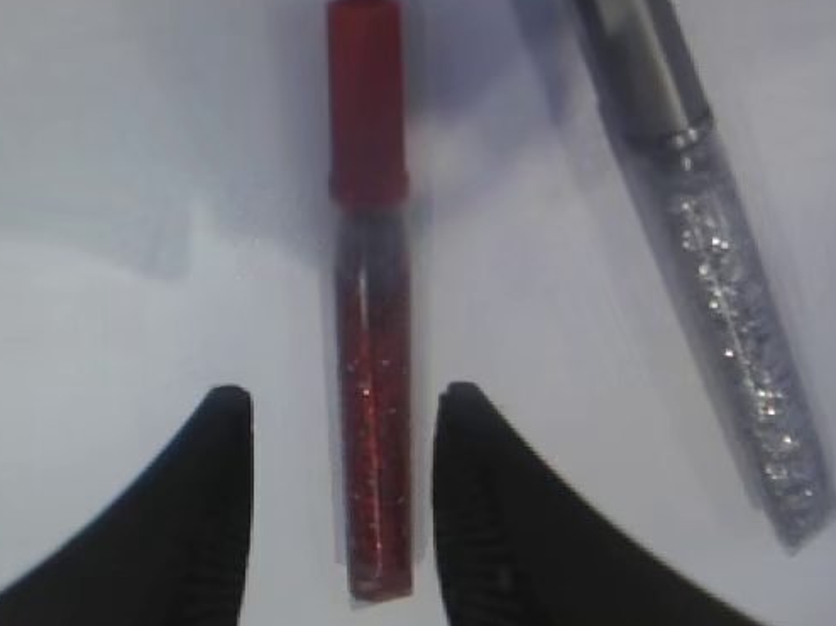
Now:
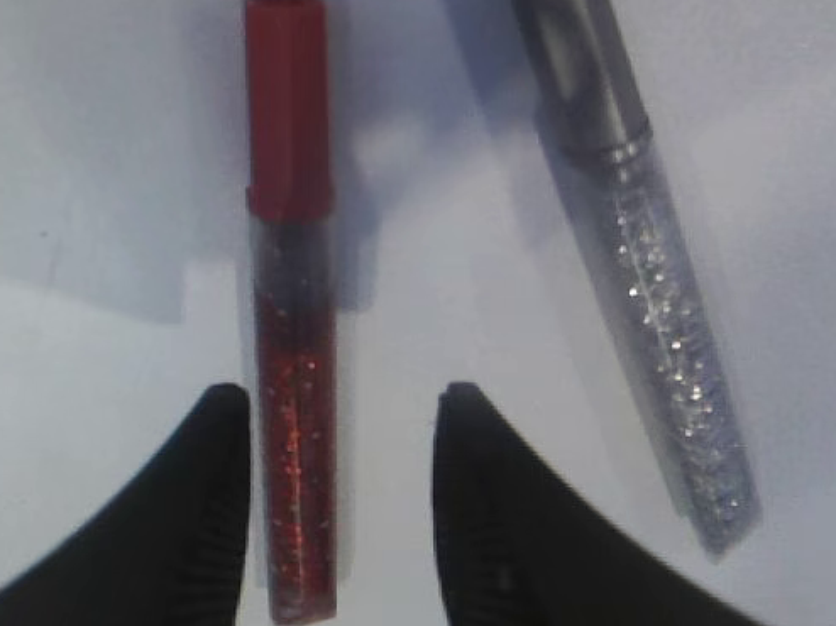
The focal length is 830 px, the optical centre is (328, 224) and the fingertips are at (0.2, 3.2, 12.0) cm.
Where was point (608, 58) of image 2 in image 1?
[667, 49]
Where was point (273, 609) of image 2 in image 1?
[352, 583]
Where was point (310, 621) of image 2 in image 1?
[387, 598]
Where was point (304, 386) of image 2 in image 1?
[380, 363]
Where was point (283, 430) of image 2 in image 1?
[361, 405]
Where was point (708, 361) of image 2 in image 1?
[777, 346]
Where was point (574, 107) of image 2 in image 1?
[636, 96]
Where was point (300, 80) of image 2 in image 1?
[377, 73]
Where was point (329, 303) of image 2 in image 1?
[406, 284]
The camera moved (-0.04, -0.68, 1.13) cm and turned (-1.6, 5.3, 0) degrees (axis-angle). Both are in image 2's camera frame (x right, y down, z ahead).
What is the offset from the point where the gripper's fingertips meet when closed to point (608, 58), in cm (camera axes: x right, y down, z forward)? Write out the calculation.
Match in image 1: (667, 49)
Lens distortion: small
Without the rotation = (667, 49) rotated by (1.6, -5.3, 0) degrees = (582, 31)
Disparity in y = 31 - 58 = -27 px
Pixels from centre = 31 - 224 = -193 px
Depth = (focal length × move down - pixels from centre × move ahead) / disparity = (830 × (-0.68) - (-193) × 1.13) / (-27) = (-564.4 - (-218.09)) / (-27) = -346.31 / (-27) = 12.8 cm
Right of the camera = (x - centre x) × depth / focal length = (608 - 328) × 12.8 / 830 = 4.3 cm
Down from the camera = (y - centre y) × depth / focal length = (58 - 224) × 12.8 / 830 = -2.6 cm
Offset = (right, down, depth) - fingertips = (4.3, -2.6, 12.8) - (0.2, 3.2, 12.0) = (4.1, -5.8, 0.8) cm
Between the fingers? no
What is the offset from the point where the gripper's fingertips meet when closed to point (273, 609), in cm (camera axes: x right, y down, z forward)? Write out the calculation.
Match in image 1: (352, 583)
Lens distortion: small
Without the rotation = (352, 583) rotated by (1.6, -5.3, 0) degrees = (275, 556)
Disparity in y = 556 - 609 = -53 px
Pixels from centre = 556 - 224 = 332 px
Depth = (focal length × move down - pixels from centre × move ahead) / disparity = (830 × (-0.68) - 332 × 1.13) / (-53) = (-564.4 - 375.16) / (-53) = -939.56 / (-53) = 17.7 cm
Right of the camera = (x - centre x) × depth / focal length = (273 - 328) × 17.7 / 830 = -1.2 cm
Down from the camera = (y - centre y) × depth / focal length = (609 - 224) × 17.7 / 830 = 8.2 cm
Offset = (right, down, depth) - fingertips = (-1.2, 8.2, 17.7) - (0.2, 3.2, 12.0) = (-1.4, 5.0, 5.7) cm
Between the fingers? no
